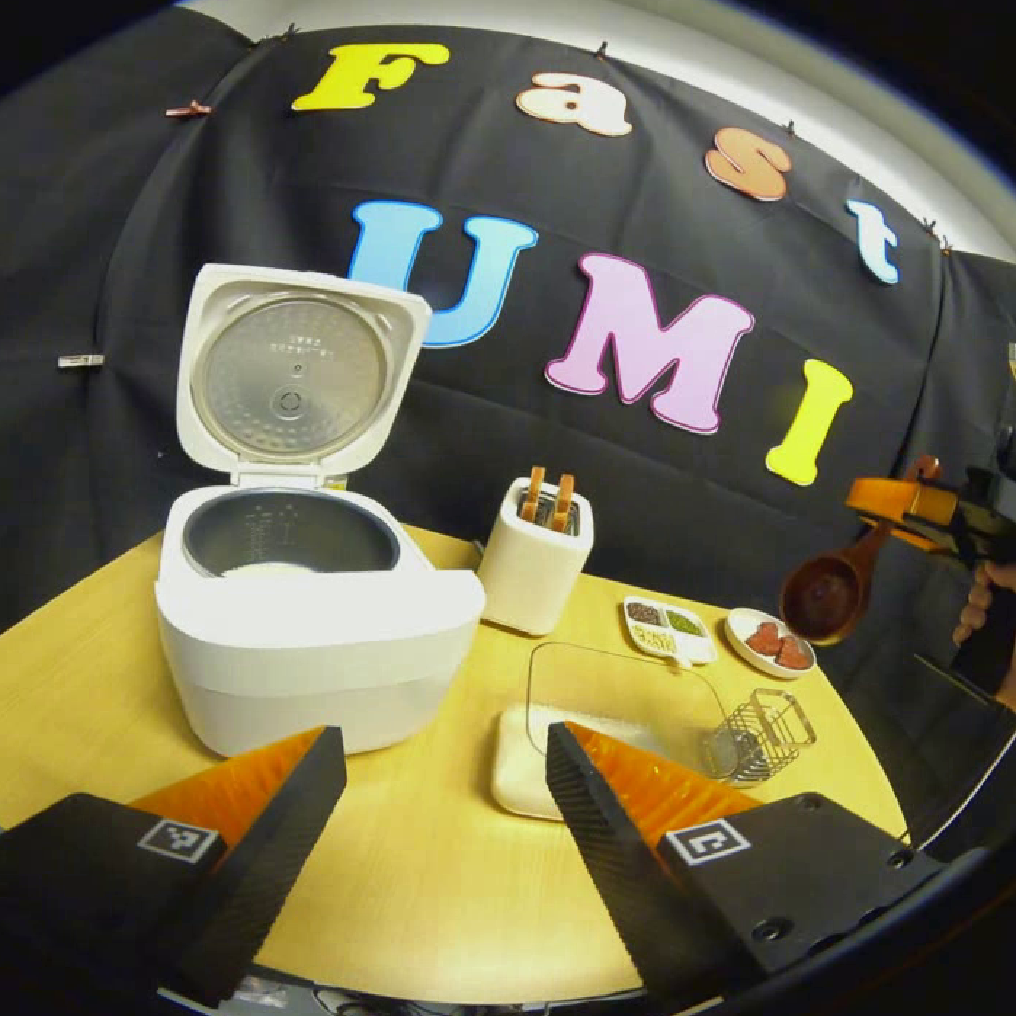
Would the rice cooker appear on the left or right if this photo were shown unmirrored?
left

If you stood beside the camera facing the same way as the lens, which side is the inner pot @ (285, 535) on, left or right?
left

